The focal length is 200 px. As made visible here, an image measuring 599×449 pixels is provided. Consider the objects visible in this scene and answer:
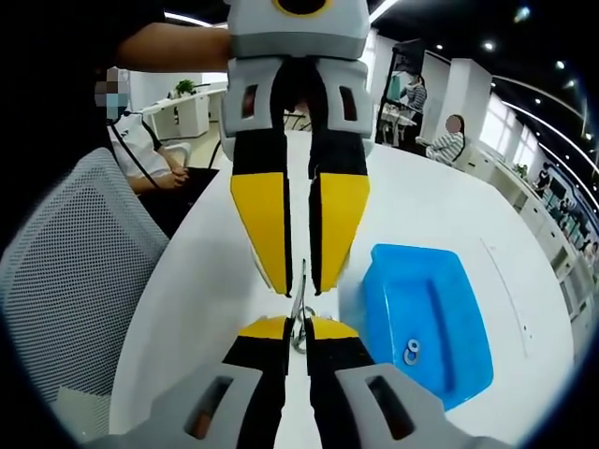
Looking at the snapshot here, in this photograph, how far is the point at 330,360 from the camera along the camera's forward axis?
2.56 inches

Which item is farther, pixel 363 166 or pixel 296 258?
pixel 296 258

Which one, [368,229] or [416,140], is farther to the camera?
[416,140]

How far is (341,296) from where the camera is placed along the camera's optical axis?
0.645 feet

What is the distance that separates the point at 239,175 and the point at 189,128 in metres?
3.523

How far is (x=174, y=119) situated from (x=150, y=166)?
3.081m

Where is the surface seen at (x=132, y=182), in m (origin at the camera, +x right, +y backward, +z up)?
(-0.628, -0.527, 0.173)

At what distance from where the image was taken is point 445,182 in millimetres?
480

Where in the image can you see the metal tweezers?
(301,291)

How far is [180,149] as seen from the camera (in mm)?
840

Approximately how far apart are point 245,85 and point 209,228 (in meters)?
0.208

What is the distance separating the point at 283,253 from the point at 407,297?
7.68 inches

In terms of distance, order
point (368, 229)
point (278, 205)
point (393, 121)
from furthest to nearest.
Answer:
point (393, 121) > point (368, 229) > point (278, 205)

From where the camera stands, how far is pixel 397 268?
19.9 centimetres

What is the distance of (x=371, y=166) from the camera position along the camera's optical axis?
0.459 meters

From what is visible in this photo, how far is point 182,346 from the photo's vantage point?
13.5cm

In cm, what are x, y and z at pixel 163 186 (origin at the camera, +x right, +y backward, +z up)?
(-53.1, -62.2, 16.5)

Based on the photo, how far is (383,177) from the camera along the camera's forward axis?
424mm
